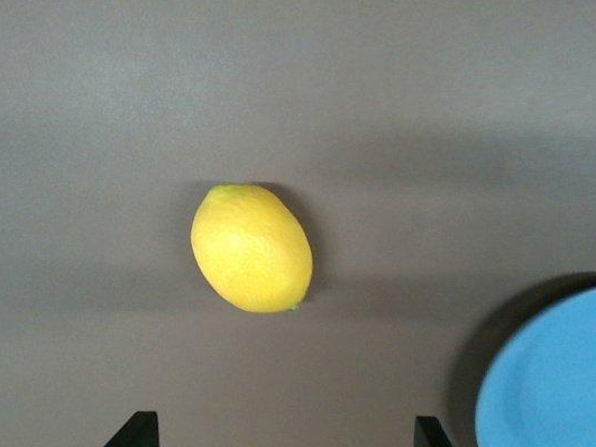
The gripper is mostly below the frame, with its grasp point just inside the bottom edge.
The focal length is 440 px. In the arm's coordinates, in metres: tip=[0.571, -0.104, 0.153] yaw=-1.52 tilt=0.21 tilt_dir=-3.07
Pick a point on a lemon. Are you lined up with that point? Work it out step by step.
Lemon: pixel (249, 244)
Going straight down, the gripper lands at: (298, 297)
Gap right in the image ≈ -0.023 m
Gap up in the image ≈ 0.054 m
Image right, in the arm's axes = (cos(yaw), sin(yaw)) = (cos(-1.52), sin(-1.52)) = (0.051, -0.999)
Image up, in the arm's axes = (-sin(yaw), cos(yaw)) = (0.999, 0.051)
Move = gap right × image right + gap up × image up = -0.023 × (0.051, -0.999) + 0.054 × (0.999, 0.051) = (0.053, 0.026) m
Target = tip + move = (0.571, -0.104) + (0.053, 0.026) = (0.624, -0.078) m
Distance to move = √(0.053² + 0.026²) = 0.059 m
Lined up (within 0.02 m)? 0.059 ≥ 0.02, so no
